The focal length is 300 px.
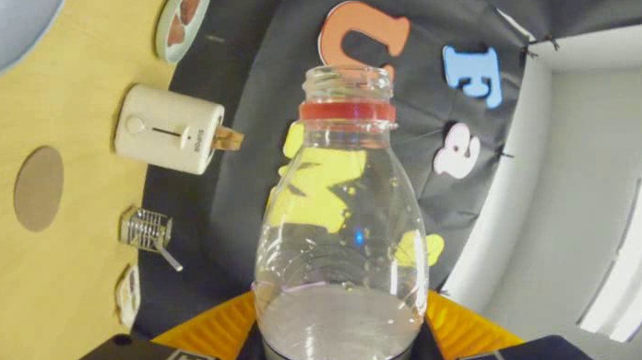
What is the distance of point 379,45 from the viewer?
2.884 feet

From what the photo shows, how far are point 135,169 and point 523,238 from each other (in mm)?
2153

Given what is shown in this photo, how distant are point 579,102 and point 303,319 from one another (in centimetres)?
222.1

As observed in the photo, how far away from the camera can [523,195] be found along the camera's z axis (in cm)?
157.8

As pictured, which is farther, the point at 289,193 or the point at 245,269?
the point at 245,269

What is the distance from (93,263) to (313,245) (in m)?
0.525

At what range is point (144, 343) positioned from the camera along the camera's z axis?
67 millimetres

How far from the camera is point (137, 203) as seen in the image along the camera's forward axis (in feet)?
2.132

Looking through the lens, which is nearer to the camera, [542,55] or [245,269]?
[245,269]

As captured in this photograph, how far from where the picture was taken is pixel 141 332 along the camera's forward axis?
0.843 metres

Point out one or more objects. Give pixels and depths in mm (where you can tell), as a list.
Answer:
- brown round coaster [40,189]
- cream toaster [169,129]: 433 mm
- table [17,284]
- small plate [184,17]: 477 mm
- small metal rack [148,228]: 561 mm
- bottle [341,257]: 85 mm

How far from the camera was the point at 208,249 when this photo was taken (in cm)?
85.2

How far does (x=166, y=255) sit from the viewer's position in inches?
22.26

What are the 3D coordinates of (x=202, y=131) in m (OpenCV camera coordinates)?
(-0.192, -0.088, 0.456)

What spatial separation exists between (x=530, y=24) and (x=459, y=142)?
0.746m

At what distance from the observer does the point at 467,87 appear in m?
1.070

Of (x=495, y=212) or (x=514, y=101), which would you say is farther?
(x=495, y=212)

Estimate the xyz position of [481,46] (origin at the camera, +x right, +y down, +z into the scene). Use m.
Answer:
(0.677, -0.651, 1.041)
